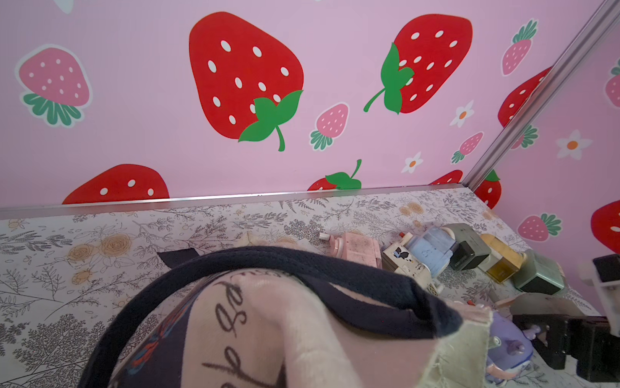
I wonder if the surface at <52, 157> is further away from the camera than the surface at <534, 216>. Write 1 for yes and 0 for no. 0
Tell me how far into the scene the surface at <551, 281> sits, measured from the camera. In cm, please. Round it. approximately 46 cm
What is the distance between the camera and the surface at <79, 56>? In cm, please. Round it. approximately 31 cm
